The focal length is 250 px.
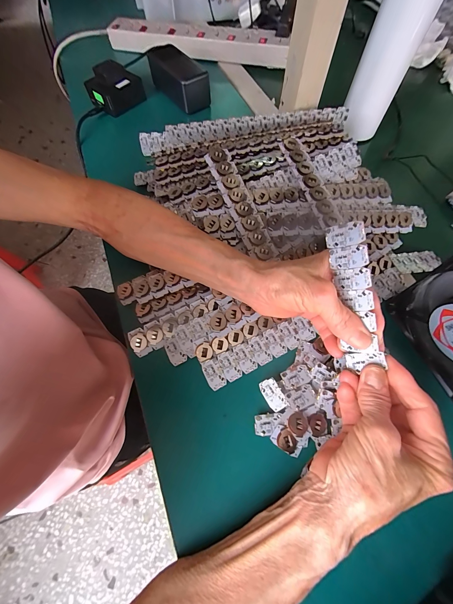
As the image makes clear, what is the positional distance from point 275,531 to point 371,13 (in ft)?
3.419

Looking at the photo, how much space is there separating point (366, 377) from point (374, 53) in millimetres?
828

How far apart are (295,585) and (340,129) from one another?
17.90 inches

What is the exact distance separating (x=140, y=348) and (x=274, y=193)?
0.235m

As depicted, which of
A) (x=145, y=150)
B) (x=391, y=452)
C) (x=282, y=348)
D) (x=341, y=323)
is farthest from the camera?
(x=145, y=150)

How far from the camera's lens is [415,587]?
7.52 inches

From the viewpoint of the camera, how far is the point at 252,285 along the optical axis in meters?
0.220

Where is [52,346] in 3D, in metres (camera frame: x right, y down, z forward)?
(-0.210, 0.054, 0.300)

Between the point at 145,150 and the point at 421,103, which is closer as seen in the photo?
the point at 145,150

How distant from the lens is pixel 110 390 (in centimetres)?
37.4

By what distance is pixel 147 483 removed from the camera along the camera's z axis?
851mm

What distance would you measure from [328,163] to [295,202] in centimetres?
7.0

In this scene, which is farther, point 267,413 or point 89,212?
point 89,212

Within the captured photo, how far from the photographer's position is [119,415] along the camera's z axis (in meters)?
0.373

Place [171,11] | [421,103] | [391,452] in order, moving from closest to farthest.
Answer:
[391,452] → [421,103] → [171,11]

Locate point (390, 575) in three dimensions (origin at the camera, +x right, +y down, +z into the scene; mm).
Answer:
(128, 214, 195)

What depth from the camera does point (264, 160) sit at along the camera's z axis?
32.2 centimetres

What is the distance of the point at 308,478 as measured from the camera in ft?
0.611

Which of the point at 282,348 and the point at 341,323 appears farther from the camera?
the point at 282,348

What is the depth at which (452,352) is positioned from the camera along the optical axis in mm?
228

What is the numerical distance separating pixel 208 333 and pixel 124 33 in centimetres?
66.1

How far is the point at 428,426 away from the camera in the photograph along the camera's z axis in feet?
0.587

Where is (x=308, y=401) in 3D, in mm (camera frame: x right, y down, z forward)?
(79, 95, 238)
